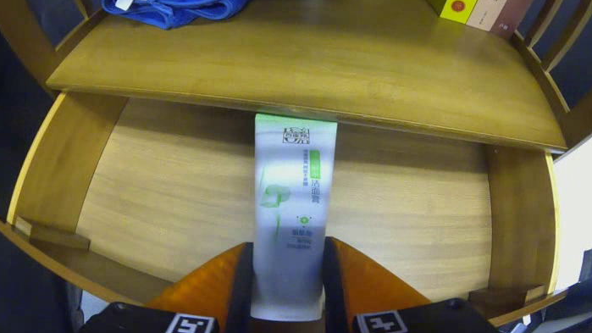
Does the camera see the worktop at [324, 58] at a greater distance than the surface at [501, 179]? Answer: Nope
the depth at the surface at [276, 278]? Answer: Close to 13.0 cm.
Which is more close to camera, the surface at [296, 92] or the surface at [87, 187]? Answer: The surface at [296, 92] sits closer.
